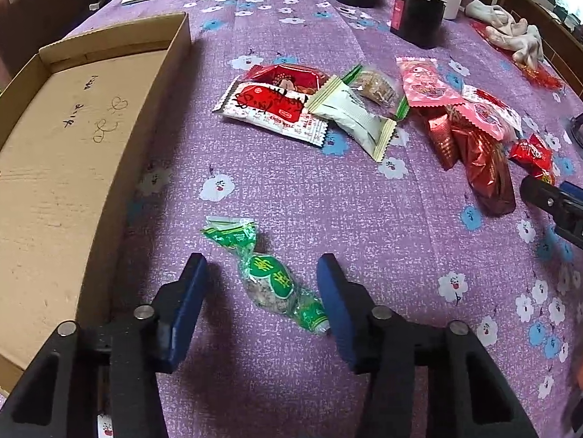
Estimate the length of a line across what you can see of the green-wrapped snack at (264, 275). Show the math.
Physical size ≈ 1.9 cm
Endpoints: (246, 291), (281, 262)
Apparent size = √((281 - 246)² + (291 - 262)²) = 45 px
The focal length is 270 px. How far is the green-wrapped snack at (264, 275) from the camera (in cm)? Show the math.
Distance from the camera = focal length · physical size / apparent size = 270 · 1.9 / 45 = 11.4 cm
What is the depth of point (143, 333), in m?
0.07
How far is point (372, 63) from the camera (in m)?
0.21
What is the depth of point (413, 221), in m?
0.14
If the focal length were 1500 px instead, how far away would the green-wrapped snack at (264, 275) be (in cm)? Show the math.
Distance from the camera = focal length · physical size / apparent size = 1500 · 1.9 / 45 = 63.3 cm
